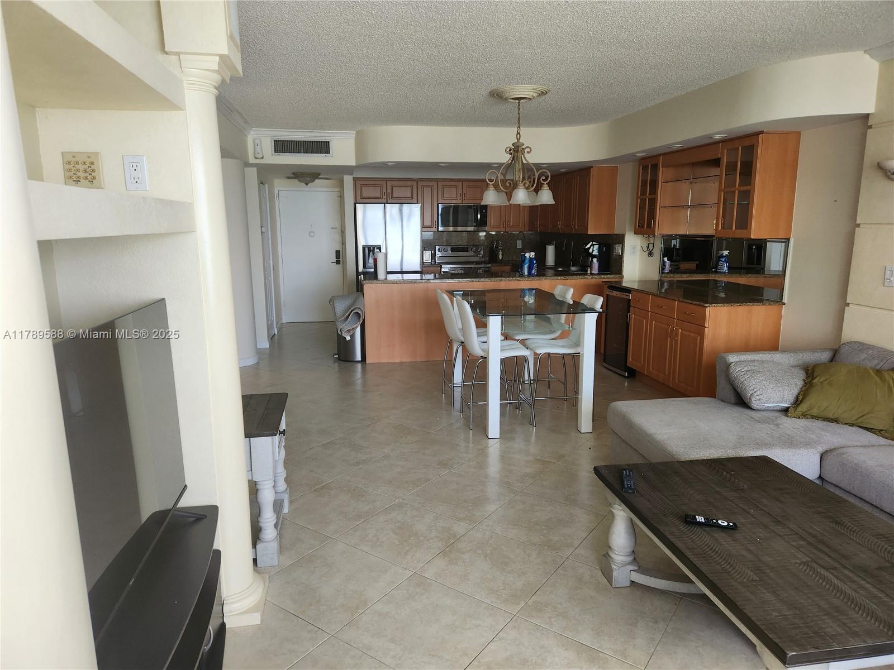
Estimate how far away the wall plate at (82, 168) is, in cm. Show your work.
Edges: (63, 170), (101, 170)
True size ≈ 12.6 cm
Apparent size = 101 − 63 = 38 px
Focal length ≈ 590 px
Distance from the camera = focal length × true size ÷ apparent size = 590 × 12.6 ÷ 38 = 195.6 cm
